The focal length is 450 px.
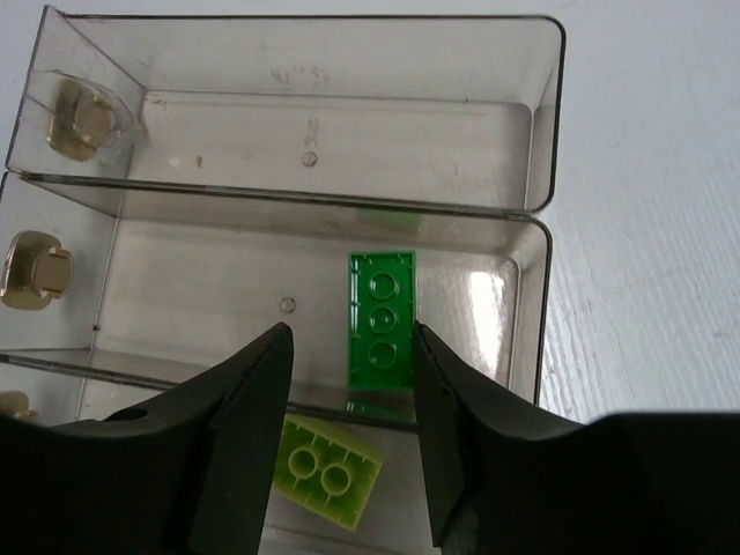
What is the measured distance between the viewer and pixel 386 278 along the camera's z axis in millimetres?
209

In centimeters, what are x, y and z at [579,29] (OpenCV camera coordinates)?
(10.7, -13.0, 22.8)

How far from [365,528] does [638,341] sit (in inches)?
6.02

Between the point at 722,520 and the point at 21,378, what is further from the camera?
the point at 21,378

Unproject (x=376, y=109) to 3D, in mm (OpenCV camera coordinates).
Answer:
(3, -93, 239)

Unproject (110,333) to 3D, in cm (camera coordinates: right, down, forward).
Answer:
(-14.3, 2.7, 24.7)

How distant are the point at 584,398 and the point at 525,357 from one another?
2.01 inches

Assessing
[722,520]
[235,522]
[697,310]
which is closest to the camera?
[722,520]

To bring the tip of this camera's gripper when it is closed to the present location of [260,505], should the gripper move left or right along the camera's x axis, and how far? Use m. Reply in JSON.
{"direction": "left", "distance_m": 0.020}

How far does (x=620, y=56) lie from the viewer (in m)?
0.223

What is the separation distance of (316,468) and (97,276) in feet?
0.525

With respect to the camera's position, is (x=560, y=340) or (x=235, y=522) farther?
(x=560, y=340)

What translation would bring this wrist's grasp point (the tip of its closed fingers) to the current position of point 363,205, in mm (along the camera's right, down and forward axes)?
(4, -46, 20)

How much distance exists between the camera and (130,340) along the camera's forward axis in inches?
9.63

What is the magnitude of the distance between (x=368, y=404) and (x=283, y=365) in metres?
0.093

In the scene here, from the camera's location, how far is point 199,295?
0.792 ft

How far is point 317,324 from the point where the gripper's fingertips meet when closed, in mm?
82

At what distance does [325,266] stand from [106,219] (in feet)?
0.419

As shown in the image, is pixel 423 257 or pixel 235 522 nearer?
pixel 235 522

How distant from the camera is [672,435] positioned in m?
0.033

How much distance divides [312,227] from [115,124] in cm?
12.0

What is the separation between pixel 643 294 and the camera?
206 mm

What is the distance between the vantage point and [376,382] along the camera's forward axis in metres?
0.199

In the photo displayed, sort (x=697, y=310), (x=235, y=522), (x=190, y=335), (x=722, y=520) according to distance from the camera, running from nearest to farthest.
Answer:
(x=722, y=520) < (x=235, y=522) < (x=697, y=310) < (x=190, y=335)

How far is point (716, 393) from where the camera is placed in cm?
19.6

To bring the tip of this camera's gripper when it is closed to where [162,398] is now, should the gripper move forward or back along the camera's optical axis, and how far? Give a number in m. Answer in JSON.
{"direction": "back", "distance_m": 0.063}

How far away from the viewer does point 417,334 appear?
0.439 feet
